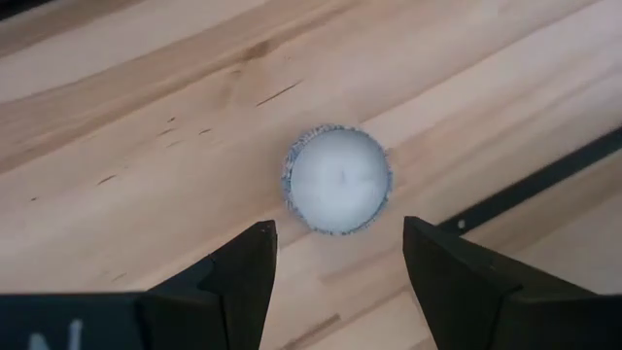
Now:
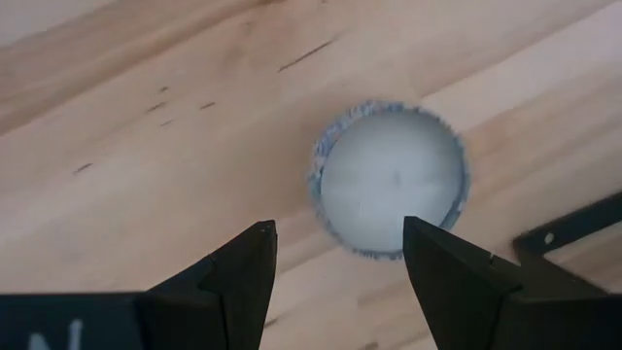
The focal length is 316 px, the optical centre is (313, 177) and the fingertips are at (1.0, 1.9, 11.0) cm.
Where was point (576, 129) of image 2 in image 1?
[472, 143]
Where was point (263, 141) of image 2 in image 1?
[246, 155]
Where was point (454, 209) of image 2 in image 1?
[385, 198]
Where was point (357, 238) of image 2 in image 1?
[318, 219]
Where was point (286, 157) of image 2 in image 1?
[263, 165]
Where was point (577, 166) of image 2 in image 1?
[475, 169]
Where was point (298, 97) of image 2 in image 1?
[272, 123]
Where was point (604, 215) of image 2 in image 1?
[497, 204]
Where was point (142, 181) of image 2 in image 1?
[152, 188]
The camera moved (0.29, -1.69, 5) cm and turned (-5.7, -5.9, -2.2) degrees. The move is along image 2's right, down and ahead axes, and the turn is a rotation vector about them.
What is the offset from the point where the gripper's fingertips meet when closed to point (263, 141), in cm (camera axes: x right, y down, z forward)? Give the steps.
In image 1: (246, 155)
Lens distortion: small
Corrected for the turn = (246, 155) rotated by (5.7, 5.9, 2.2) degrees = (280, 122)
Shift in y = 122 - 141 = -19 px
Pixels from centre = 122 - 177 = -55 px
Depth = (focal length * move down - pixels from centre * move ahead) / shift = (316 * (-1.69) - (-55) * 5) / (-19) = (-534.04 - (-275)) / (-19) = -259.04 / (-19) = 13.6 cm
Right of the camera = (x - centre x) * depth / focal length = (263 - 313) * 13.6 / 316 = -2.2 cm
Down from the camera = (y - centre y) * depth / focal length = (141 - 177) * 13.6 / 316 = -1.5 cm
From the fingertips = (right, down, depth) - fingertips = (-2.2, -1.5, 13.6) - (1.0, 1.9, 11.0) = (-3.2, -3.4, 2.6) cm
Between the fingers? no
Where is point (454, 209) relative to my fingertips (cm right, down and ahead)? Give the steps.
In image 1: (385, 198)
Lens distortion: small
Corrected for the turn = (385, 198) rotated by (5.7, 5.9, 2.2) degrees = (420, 170)
Shift in y = 170 - 209 = -39 px
Pixels from centre = 170 - 177 = -7 px
Depth = (focal length * move down - pixels from centre * move ahead) / shift = (316 * (-1.69) - (-7) * 5) / (-39) = (-534.04 - (-35)) / (-39) = -499.04 / (-39) = 12.8 cm
Right of the camera = (x - centre x) * depth / focal length = (454 - 313) * 12.8 / 316 = 5.7 cm
Down from the camera = (y - centre y) * depth / focal length = (209 - 177) * 12.8 / 316 = 1.3 cm
From the fingertips = (right, down, depth) - fingertips = (5.7, 1.3, 12.8) - (1.0, 1.9, 11.0) = (4.7, -0.6, 1.8) cm
Between the fingers? no
